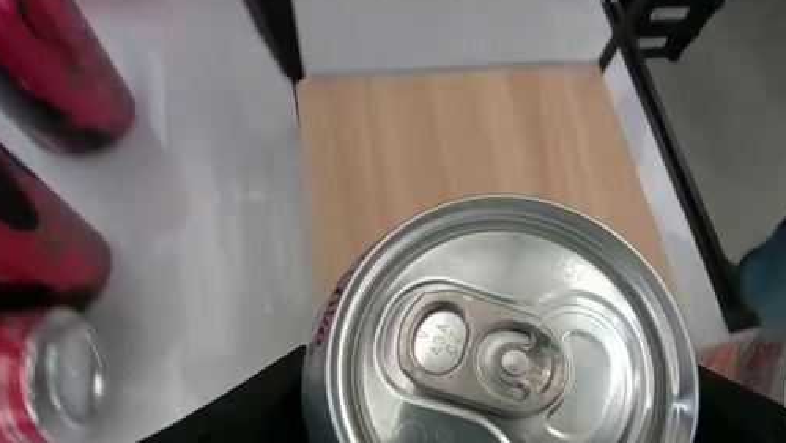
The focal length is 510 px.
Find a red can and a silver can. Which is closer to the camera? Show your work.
Red can: pixel (5, 369), depth ≈ 20.9 cm
Silver can: pixel (501, 398), depth ≈ 7.9 cm
Compare the depths: 7.9 < 20.9
Closer to the camera: silver can
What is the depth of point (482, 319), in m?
0.083
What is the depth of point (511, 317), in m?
0.084
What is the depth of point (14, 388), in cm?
20.9
